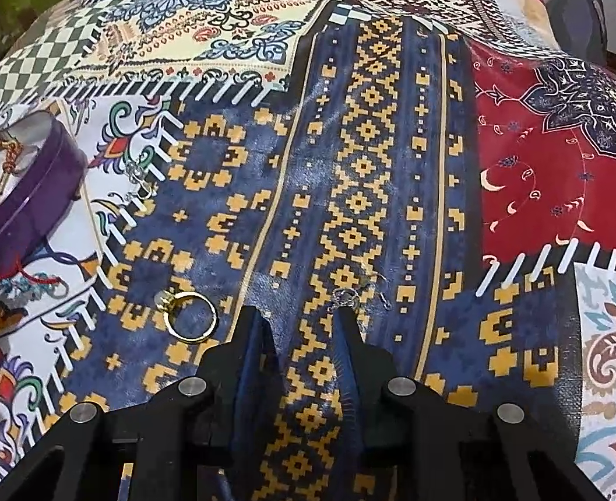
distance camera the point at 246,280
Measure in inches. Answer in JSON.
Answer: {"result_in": 5.4}
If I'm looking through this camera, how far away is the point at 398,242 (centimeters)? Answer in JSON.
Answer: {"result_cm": 14.2}
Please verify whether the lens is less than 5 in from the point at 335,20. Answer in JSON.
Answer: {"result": false}
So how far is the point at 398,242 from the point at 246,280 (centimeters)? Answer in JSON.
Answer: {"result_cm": 6.2}
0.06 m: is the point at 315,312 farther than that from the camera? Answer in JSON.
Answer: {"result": true}
